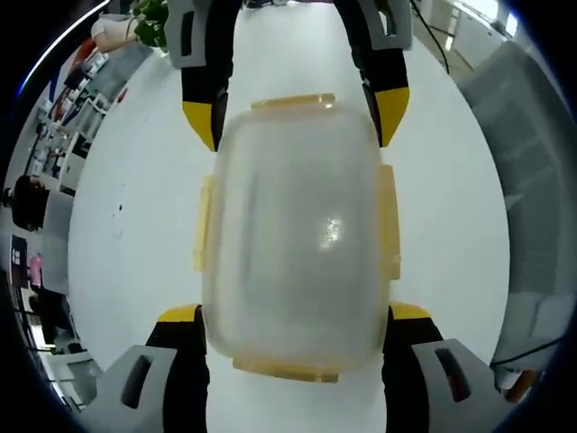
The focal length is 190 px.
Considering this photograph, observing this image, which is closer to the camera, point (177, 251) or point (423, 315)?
point (423, 315)

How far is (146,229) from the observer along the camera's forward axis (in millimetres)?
214

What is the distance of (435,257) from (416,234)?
31 millimetres

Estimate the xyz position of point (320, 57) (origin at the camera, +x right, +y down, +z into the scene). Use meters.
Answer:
(0.043, -0.254, 0.223)

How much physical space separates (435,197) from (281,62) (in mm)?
293

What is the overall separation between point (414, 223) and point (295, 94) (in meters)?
0.21

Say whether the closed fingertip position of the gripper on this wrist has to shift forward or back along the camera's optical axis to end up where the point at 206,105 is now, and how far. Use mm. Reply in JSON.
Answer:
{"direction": "back", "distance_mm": 32}

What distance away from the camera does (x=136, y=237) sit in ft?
0.71

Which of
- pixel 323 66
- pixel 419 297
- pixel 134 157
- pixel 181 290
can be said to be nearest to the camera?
pixel 419 297

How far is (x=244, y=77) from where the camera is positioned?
24.1 centimetres

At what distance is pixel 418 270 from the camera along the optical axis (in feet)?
0.47

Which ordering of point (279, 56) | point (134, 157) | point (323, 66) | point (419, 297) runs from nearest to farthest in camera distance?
point (419, 297)
point (323, 66)
point (279, 56)
point (134, 157)

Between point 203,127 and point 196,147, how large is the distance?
0.14 meters

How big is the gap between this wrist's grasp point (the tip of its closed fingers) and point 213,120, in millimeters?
124

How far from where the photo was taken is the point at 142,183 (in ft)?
0.78

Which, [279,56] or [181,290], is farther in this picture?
[279,56]

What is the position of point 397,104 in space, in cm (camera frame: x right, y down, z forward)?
(6.0, -6.5, 8.5)

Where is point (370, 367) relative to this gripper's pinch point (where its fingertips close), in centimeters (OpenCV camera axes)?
(7.6, 9.1, 0.4)

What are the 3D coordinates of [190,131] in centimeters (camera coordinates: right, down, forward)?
(-15.3, -12.8, 23.5)

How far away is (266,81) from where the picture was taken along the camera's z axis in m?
0.23

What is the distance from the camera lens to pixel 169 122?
25.8cm

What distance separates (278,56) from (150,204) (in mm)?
316

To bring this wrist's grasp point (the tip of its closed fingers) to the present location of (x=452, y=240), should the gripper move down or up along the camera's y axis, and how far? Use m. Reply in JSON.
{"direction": "up", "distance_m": 0.027}

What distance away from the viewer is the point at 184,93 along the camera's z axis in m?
0.08

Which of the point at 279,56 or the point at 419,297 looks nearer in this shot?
the point at 419,297

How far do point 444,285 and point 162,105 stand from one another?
21.46 inches

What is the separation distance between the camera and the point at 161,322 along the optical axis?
2.67 inches
